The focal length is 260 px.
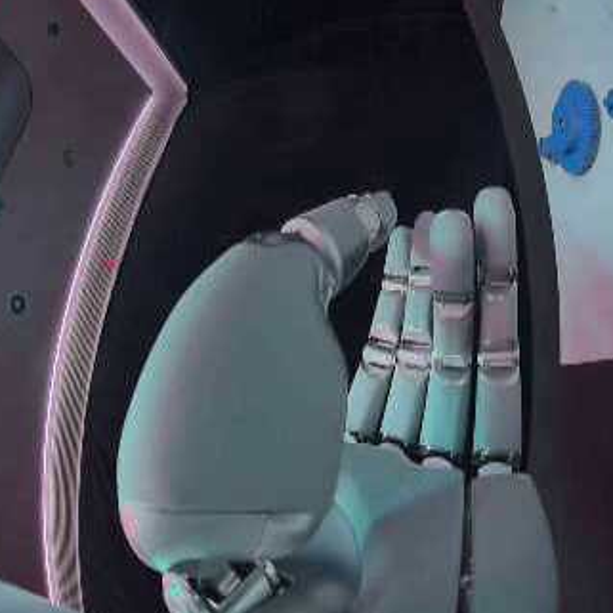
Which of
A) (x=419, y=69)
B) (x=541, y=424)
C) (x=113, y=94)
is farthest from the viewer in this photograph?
(x=113, y=94)

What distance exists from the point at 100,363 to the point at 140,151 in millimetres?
965

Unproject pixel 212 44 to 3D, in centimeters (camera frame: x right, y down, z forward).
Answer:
(-50.0, -105.4, 100.6)

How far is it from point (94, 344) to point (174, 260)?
0.752 meters

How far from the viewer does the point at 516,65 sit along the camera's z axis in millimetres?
201

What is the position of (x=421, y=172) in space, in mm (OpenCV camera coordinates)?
(288, -271, 578)

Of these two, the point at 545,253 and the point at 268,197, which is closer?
the point at 545,253

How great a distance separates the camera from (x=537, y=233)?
8.76 inches

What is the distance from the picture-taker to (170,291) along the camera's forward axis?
0.965m

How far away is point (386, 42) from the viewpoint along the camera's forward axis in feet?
2.233

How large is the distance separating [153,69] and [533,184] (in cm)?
171.3

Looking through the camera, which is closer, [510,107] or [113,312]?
[510,107]

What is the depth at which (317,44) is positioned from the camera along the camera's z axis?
2.693 ft

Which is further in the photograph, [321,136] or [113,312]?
[113,312]

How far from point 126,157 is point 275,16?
0.949m

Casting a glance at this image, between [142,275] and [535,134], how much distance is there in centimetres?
137.9

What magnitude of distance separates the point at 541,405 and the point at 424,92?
72.0 centimetres

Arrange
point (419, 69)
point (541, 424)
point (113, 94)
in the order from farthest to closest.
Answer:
point (113, 94), point (419, 69), point (541, 424)

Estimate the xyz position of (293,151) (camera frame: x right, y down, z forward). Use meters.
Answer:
(-0.048, -0.404, 0.786)

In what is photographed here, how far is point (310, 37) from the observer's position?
84.7 centimetres

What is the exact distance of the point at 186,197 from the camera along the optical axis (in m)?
1.017

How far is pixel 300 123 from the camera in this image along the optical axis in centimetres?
79.2

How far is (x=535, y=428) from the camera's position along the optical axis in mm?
207
